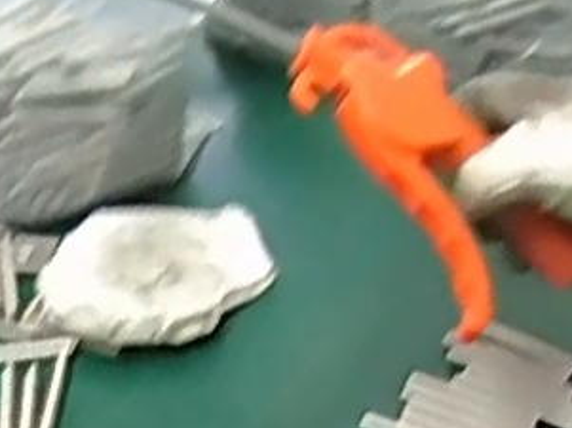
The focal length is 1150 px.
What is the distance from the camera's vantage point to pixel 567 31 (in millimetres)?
683

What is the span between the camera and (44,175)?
62.2cm

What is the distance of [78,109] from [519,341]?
256 millimetres

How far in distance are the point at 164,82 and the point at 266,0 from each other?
0.158 meters

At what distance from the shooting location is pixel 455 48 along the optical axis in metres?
0.656

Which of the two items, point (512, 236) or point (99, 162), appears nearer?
point (512, 236)

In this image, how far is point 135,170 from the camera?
25.09 inches

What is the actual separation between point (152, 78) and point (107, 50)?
29 mm

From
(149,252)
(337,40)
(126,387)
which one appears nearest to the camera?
(337,40)

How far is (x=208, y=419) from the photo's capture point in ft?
1.645

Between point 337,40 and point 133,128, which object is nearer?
point 337,40

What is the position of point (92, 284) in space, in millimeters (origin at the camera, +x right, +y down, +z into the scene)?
(-94, 34, 553)

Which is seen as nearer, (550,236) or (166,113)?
(550,236)

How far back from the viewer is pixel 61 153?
0.616 meters

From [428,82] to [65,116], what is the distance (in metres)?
0.228

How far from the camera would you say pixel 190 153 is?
2.309 feet

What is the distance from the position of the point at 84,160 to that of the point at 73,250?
0.054 metres

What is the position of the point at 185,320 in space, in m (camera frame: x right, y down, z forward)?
(-0.047, 0.050, 0.538)

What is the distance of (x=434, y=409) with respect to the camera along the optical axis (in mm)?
489

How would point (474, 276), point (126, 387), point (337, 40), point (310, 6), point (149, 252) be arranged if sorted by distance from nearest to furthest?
point (474, 276) → point (337, 40) → point (126, 387) → point (149, 252) → point (310, 6)

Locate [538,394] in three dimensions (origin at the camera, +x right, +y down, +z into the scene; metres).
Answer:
(0.108, 0.077, 0.497)

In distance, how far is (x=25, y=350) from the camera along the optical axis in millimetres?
542

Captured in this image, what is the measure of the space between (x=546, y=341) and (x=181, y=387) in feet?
0.541
